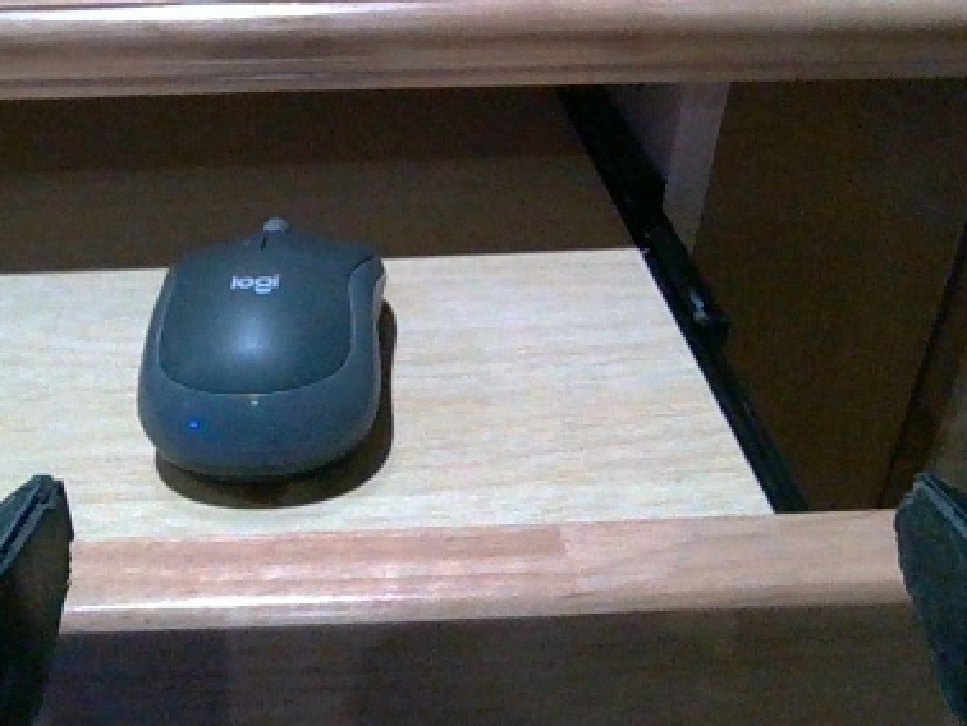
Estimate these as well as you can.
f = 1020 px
<question>Does the TCP fall short of the mouse after 50 millimeters along its heading? Write 1 for yes and 0 for no.</question>
<answer>1</answer>
<question>Does aligning the hand with the mouse involve moving right? Write 1 for yes and 0 for no.</question>
<answer>0</answer>
